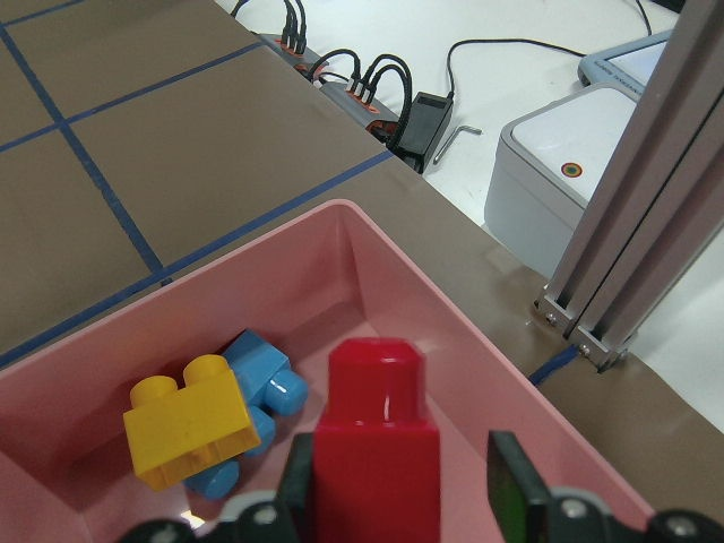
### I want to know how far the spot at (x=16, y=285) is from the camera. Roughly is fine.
Roughly 42 centimetres

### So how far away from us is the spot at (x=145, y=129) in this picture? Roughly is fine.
Roughly 53 centimetres

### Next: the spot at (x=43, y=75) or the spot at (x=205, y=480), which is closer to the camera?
The spot at (x=205, y=480)

